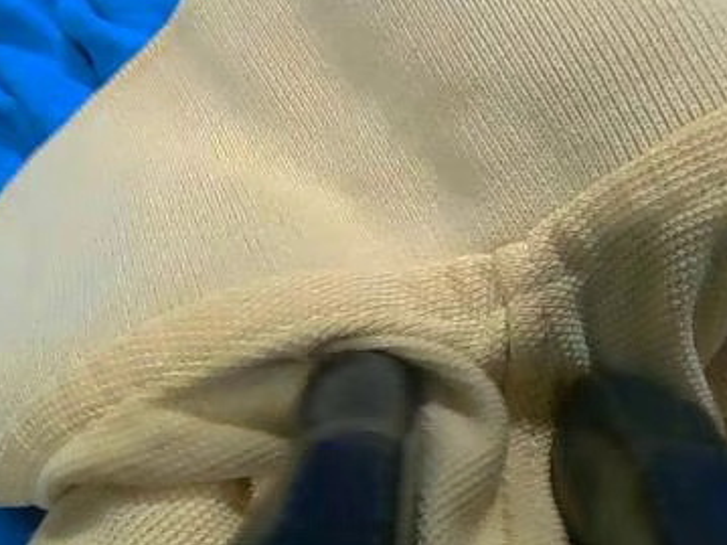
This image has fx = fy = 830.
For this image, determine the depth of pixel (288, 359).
Looks like 92 mm.
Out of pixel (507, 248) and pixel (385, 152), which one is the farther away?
It's pixel (385, 152).
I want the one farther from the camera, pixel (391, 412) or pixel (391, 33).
Pixel (391, 33) is the farther one.
